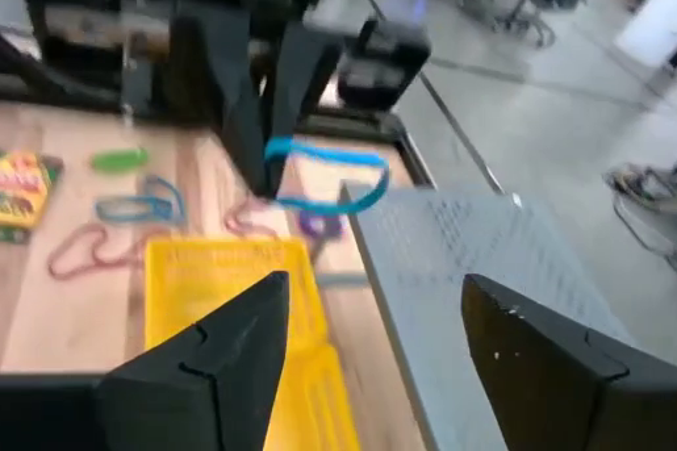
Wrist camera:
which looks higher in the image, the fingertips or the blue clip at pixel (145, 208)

the blue clip at pixel (145, 208)

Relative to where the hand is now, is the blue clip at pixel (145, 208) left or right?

left

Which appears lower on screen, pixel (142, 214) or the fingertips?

the fingertips

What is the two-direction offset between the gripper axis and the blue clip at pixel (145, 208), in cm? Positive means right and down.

-22.7, 10.4

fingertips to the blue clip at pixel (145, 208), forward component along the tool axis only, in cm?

35.6

